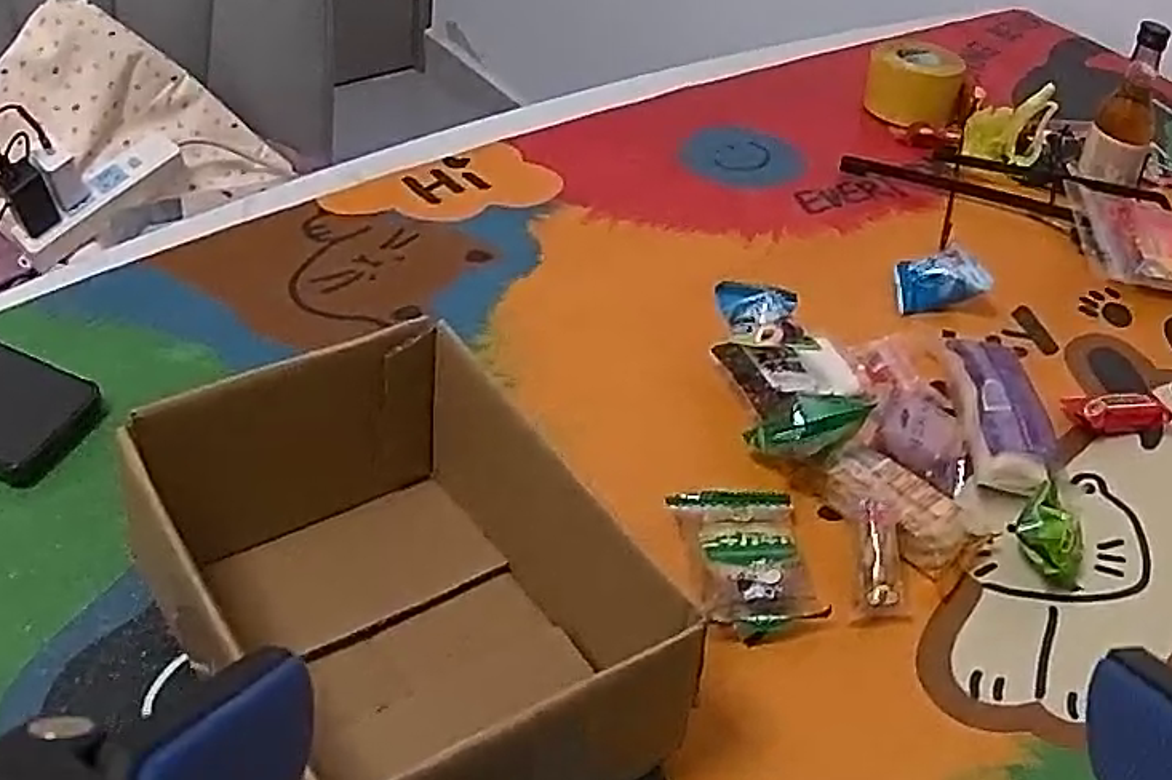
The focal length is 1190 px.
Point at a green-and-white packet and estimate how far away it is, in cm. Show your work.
Location: (752, 563)
Edge pixels: (703, 573), (796, 538)
Apparent span = √((796 − 703)² + (573 − 538)²) = 99 px
True span ≈ 4.9 cm
Depth = focal length × true span / apparent span = 1190 × 4.9 / 99 = 58.9 cm
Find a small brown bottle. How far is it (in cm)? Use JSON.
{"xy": [1132, 107], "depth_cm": 89.4}
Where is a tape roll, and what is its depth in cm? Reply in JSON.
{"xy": [916, 83], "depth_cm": 94.7}
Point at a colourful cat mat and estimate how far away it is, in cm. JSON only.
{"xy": [557, 299], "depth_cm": 72.8}
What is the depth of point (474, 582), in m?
0.539
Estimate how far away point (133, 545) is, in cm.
48.4
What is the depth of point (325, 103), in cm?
125.2
